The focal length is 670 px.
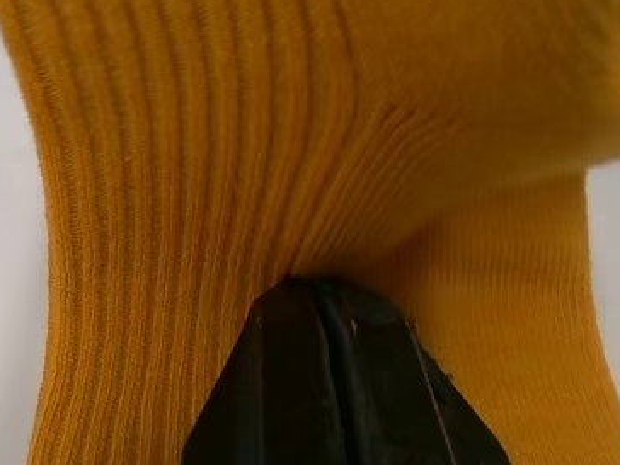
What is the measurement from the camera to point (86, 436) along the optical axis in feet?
0.29

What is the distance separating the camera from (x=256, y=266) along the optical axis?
0.291ft

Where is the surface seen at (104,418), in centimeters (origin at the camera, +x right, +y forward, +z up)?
(-2.7, 8.8, -2.5)

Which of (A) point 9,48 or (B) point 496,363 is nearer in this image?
(A) point 9,48

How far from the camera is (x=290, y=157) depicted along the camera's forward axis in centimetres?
7.4

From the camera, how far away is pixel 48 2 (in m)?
0.06

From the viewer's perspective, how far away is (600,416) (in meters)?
0.10

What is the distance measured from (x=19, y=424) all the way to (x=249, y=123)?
0.06 m

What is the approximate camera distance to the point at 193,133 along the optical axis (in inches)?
2.79

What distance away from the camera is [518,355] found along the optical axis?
0.334ft

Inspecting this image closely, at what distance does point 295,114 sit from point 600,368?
0.210 feet

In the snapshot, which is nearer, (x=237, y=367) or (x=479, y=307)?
(x=237, y=367)

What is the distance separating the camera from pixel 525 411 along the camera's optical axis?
0.324ft

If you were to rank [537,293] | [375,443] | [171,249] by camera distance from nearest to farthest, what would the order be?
[375,443] → [171,249] → [537,293]

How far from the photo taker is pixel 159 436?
8.7cm

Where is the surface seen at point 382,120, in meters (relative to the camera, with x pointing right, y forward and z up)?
(0.007, 0.068, 0.011)

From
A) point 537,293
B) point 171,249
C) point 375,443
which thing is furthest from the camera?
point 537,293

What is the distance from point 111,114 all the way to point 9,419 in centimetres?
5.7

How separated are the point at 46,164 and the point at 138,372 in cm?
3.1

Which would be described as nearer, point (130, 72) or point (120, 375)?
point (130, 72)

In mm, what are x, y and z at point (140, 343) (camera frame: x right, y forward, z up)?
(-23, 89, -15)

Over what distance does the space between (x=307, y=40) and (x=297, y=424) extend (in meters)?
0.04
